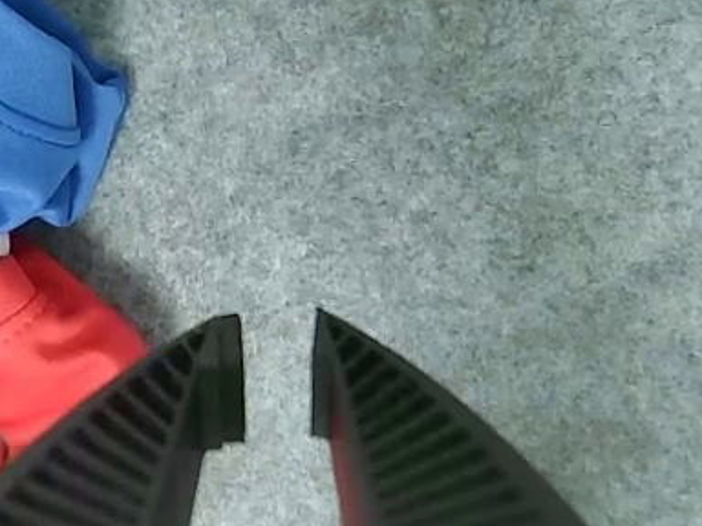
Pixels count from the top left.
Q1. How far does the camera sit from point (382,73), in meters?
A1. About 0.244 m.

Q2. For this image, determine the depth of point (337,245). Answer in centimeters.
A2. I'd say 25.3 cm.

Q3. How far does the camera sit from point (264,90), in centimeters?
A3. It's about 24.5 cm away.

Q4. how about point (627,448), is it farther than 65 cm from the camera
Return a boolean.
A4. False

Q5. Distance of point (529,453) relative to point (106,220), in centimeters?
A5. That's roughly 14.9 cm.

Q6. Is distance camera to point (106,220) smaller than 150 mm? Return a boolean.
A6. False

